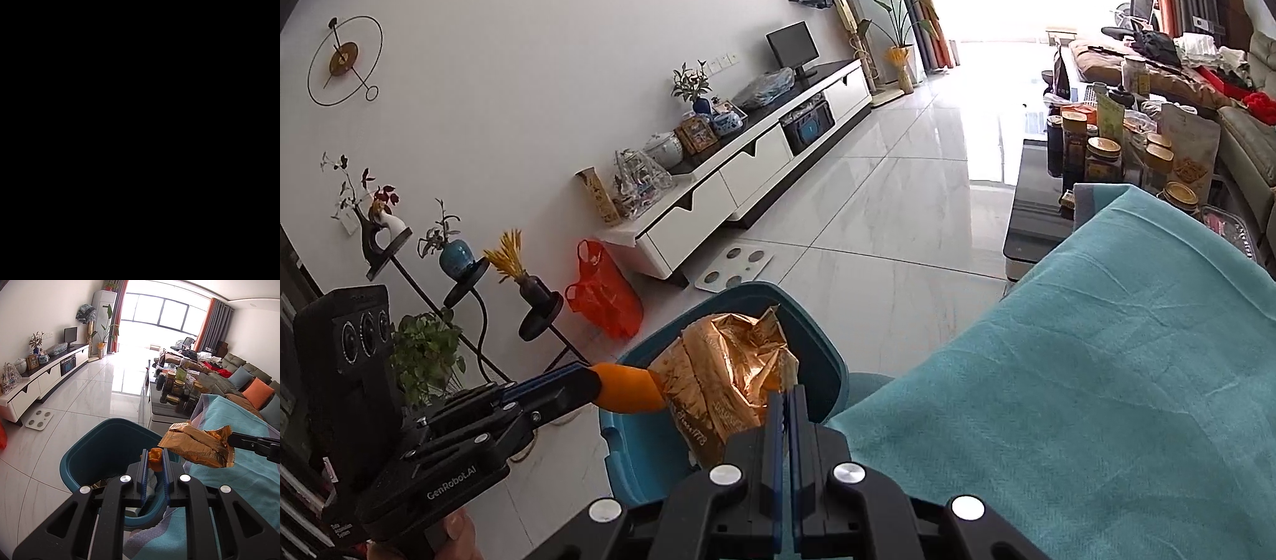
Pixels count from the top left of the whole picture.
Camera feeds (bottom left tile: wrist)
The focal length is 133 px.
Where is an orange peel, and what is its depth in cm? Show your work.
Location: (154, 460)
Endpoints: (155, 447), (155, 471)
Apparent size = 471 - 447 = 24 px
Physical size: about 2.4 cm
Distance from the camera = focal length * physical size / apparent size = 133 * 2.4 / 24 = 13.3 cm
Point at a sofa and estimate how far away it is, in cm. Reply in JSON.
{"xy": [258, 381], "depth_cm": 145.3}
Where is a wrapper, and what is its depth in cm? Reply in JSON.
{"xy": [196, 446], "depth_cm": 15.8}
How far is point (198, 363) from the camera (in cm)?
231.4
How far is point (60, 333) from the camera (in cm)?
140.3
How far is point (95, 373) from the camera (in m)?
1.98
